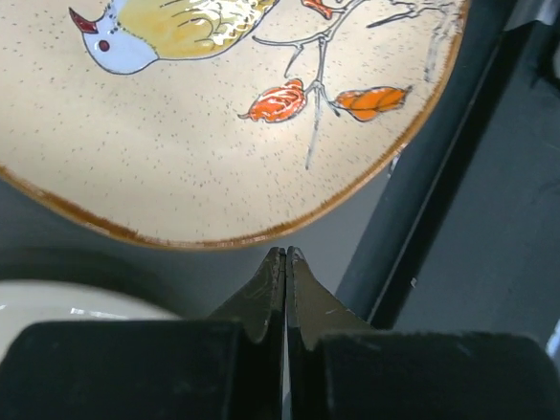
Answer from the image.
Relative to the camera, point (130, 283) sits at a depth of 158 mm.
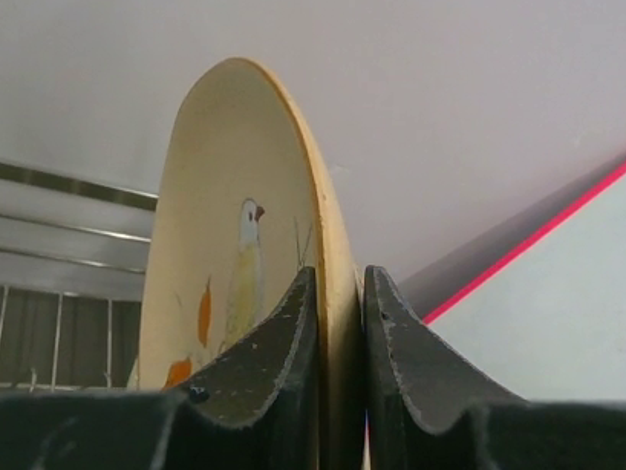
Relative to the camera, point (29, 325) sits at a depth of 385 mm.
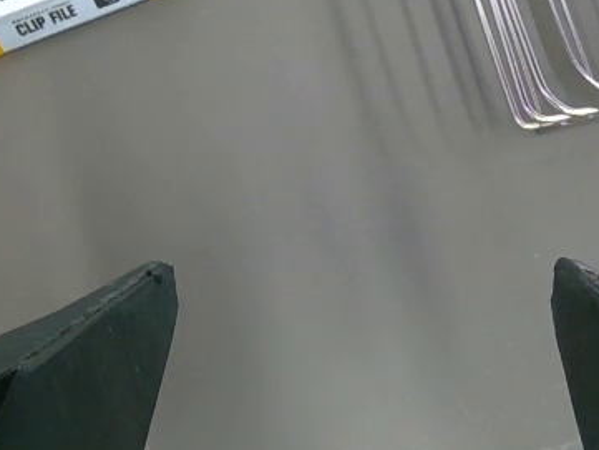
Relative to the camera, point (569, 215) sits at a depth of 302 mm.
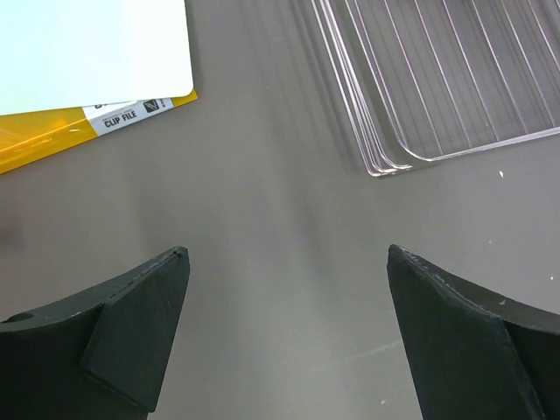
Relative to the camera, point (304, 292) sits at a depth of 294 mm.
